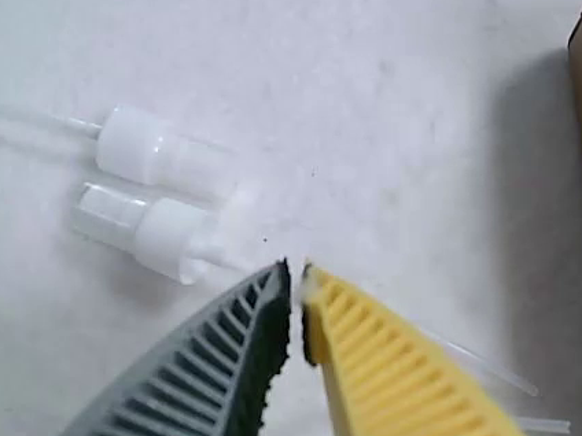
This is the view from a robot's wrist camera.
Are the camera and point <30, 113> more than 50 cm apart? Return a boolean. False
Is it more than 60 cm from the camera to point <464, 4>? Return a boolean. False
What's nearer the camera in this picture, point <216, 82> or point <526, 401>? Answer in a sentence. Point <526, 401> is the nearer one.
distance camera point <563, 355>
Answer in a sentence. The camera is 22.1 cm from point <563, 355>.
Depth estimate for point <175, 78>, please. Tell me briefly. Maybe 28.2 cm.
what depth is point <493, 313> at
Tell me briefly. About 22.8 cm.
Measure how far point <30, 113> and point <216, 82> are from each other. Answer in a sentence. The distance is about 8.1 cm.
